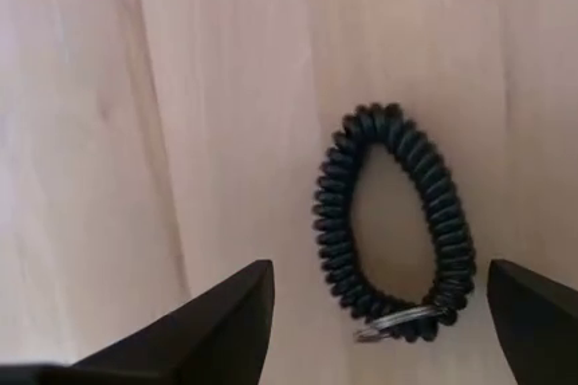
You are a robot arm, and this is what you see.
will need to grip the black spring keychain at (398, 318), how wide is it
=> about 37 mm
Can you tell how far the black spring keychain at (398, 318) is from the camera?
=> about 109 mm
how long the black spring keychain at (398, 318) is?
=> about 60 mm
